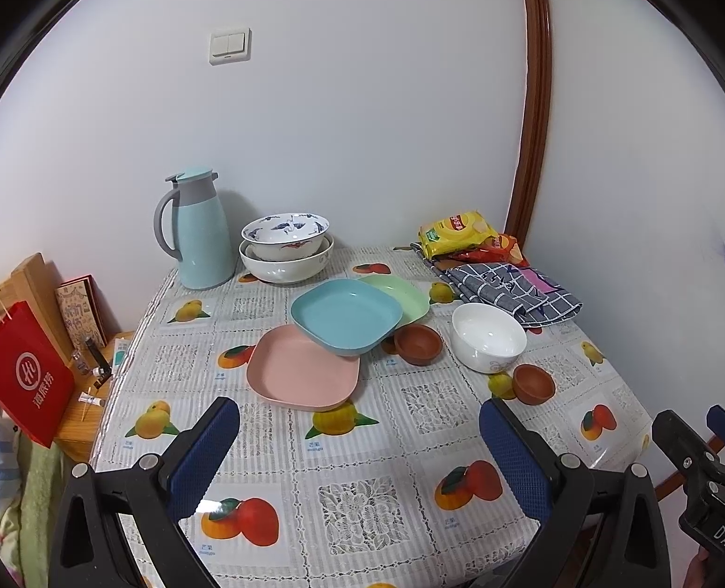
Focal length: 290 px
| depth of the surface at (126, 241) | 543 mm |
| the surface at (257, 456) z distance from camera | 262 mm |
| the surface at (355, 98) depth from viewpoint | 546 mm |
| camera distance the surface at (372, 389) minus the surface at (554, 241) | -323 mm |
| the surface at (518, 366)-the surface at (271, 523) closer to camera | The surface at (271, 523) |
